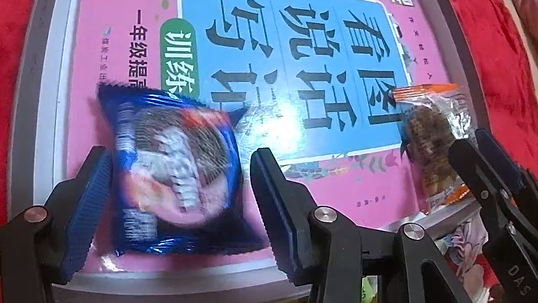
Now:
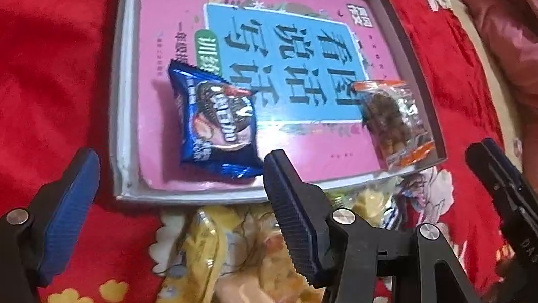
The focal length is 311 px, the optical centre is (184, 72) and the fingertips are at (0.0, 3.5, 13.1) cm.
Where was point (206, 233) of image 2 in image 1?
out of view
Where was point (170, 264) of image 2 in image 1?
out of view
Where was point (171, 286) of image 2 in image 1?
out of view
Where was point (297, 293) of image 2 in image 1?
out of view
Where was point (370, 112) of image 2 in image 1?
[412, 133]
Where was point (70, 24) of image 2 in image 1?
out of view
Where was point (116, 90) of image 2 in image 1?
[27, 125]
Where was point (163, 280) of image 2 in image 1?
out of view
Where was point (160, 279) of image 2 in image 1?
out of view
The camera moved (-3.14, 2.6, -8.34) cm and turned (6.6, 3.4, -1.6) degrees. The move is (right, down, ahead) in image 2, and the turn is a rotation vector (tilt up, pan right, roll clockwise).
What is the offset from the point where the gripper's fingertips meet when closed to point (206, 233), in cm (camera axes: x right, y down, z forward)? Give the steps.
Match in image 1: out of view, so can't triangulate
Depth by eye ≈ 16.1 cm
Right of the camera ≈ 1.3 cm
Down from the camera ≈ 9.1 cm
From the fingertips = (right, down, depth) - fingertips = (1.3, 9.1, 16.1) - (0.0, 3.5, 13.1) = (1.3, 5.6, 3.0) cm
Would the fingertips close on that exact spot? no
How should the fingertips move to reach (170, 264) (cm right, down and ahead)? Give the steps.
Match in image 1: out of view, so can't triangulate
Depth by eye ≈ 16.4 cm
Right of the camera ≈ -0.8 cm
Down from the camera ≈ 11.6 cm
From the fingertips = (right, down, depth) - fingertips = (-0.8, 11.6, 16.4) - (0.0, 3.5, 13.1) = (-0.8, 8.1, 3.3) cm
Would the fingertips close on that exact spot? no
